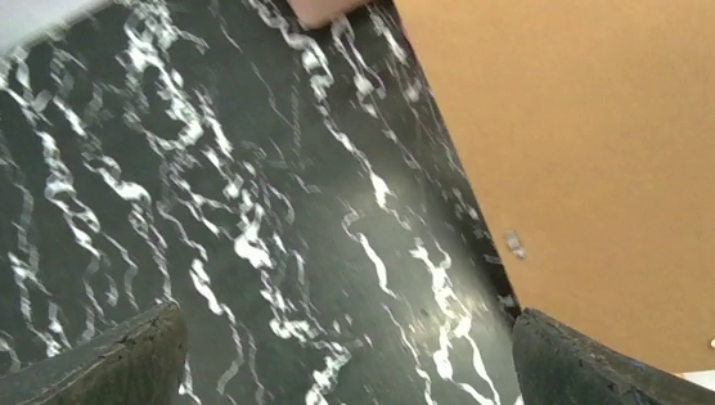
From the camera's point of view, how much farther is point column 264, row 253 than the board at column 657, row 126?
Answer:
About 7.1 inches further away.
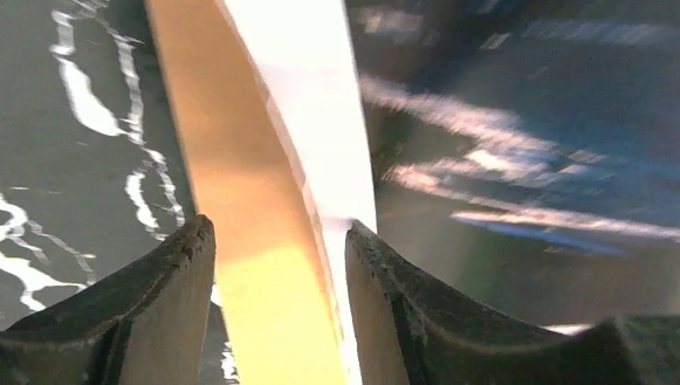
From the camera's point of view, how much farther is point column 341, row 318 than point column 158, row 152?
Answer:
About 2.7 inches further away.
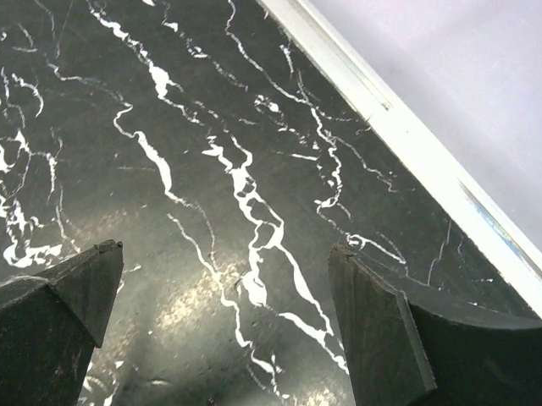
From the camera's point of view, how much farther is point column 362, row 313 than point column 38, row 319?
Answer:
About 1.2 inches further away.
